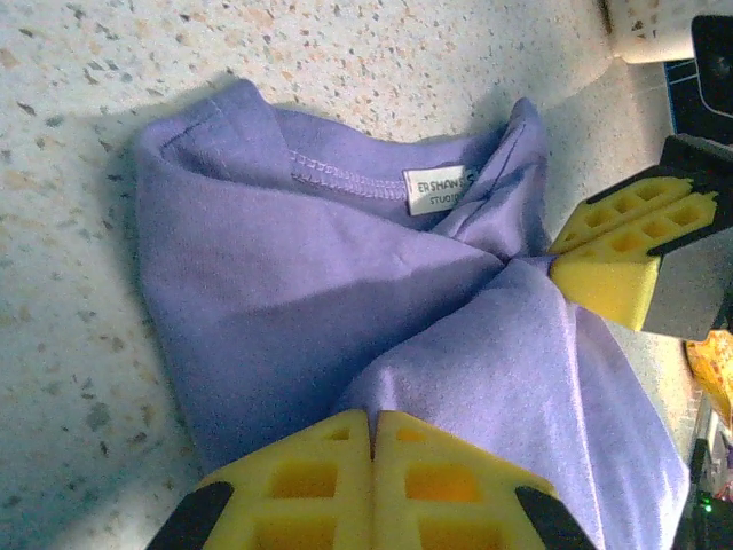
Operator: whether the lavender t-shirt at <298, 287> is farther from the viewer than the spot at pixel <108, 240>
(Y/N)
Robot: Y.
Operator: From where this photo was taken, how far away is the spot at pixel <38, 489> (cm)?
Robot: Approximately 8 cm.
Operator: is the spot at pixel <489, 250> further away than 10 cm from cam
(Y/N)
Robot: Y.
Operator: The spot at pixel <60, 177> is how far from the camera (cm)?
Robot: It's roughly 9 cm from the lens.
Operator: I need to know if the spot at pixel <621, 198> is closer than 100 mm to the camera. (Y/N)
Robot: N.
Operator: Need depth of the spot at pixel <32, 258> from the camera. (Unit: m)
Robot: Depth: 0.08 m.
